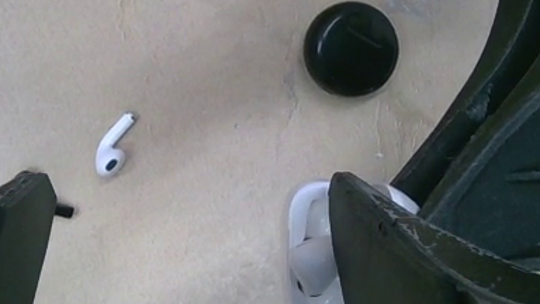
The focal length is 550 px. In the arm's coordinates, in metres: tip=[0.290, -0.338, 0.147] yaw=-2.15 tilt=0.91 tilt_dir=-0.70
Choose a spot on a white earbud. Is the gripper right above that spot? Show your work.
White earbud: pixel (111, 158)
Spot straight below the gripper: (157, 161)
Gap right in the image: about -0.022 m
Gap up in the image: about 0.002 m
Image right, in the arm's axes = (cos(yaw), sin(yaw)) = (cos(-2.15), sin(-2.15)) = (-0.547, -0.837)
Image up, in the arm's axes = (-sin(yaw), cos(yaw)) = (0.837, -0.547)
Move = gap right * image right + gap up * image up = -0.022 * (-0.547, -0.837) + 0.002 * (0.837, -0.547) = (0.014, 0.017) m
Target = tip + move = (0.290, -0.338) + (0.014, 0.017) = (0.304, -0.321) m
Distance to move = sqrt(0.014^2 + 0.017^2) = 0.022 m
Lined up (within 0.02 m)? 0.022 >= 0.02, so no
